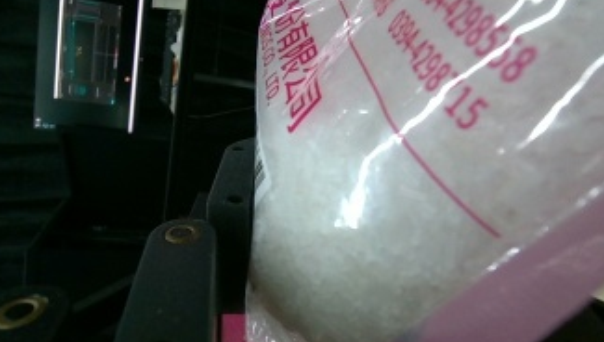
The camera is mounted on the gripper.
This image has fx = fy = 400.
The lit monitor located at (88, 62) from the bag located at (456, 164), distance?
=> 176.5 cm
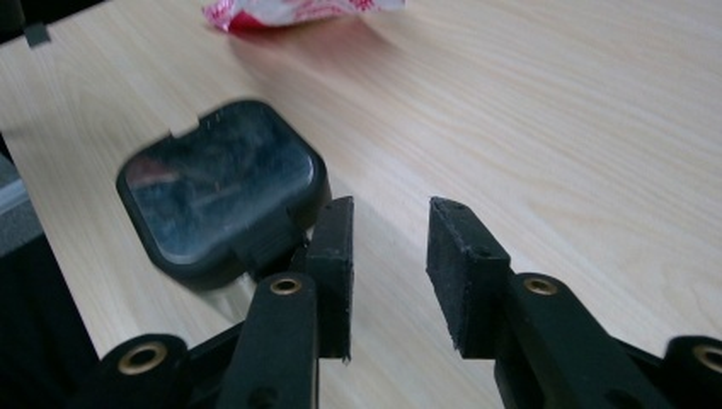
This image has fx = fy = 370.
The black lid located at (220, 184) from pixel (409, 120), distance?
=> 17.2 cm
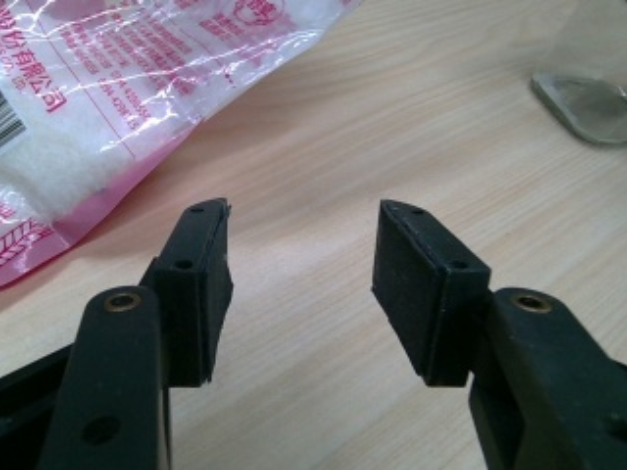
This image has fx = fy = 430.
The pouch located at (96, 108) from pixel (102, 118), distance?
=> 0.4 cm
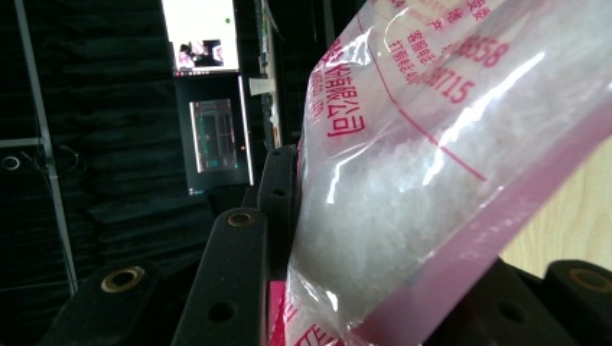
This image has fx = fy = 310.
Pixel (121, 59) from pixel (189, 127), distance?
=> 73.6 cm
